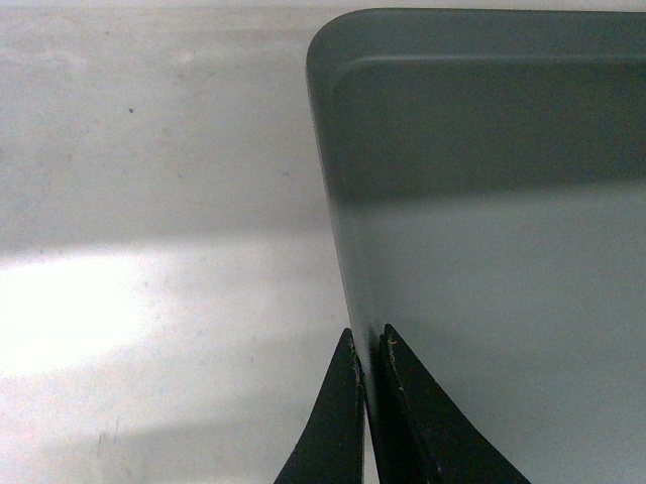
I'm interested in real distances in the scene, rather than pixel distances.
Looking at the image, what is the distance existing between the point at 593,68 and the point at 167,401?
0.24m

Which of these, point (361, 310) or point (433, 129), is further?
point (433, 129)

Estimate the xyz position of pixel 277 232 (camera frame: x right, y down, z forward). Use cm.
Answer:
(-2.7, -0.8, 21.1)

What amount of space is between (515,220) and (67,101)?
0.879 feet

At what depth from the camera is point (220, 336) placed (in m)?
0.18

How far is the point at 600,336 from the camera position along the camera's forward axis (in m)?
0.11

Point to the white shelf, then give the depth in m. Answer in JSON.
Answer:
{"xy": [150, 201], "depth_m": 0.218}

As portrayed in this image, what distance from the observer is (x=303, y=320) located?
0.19 metres

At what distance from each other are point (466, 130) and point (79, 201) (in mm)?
195

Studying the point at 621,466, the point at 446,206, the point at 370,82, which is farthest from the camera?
the point at 370,82

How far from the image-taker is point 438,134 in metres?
0.15

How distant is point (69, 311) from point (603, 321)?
20.7 centimetres

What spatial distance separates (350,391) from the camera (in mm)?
75

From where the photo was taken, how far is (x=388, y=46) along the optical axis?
15.9 centimetres

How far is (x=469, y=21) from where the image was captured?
15.7 centimetres

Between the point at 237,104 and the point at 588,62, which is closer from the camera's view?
the point at 588,62

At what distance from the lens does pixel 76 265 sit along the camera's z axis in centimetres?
19.5

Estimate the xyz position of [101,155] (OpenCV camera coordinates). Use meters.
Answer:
(-0.130, -0.053, 0.232)
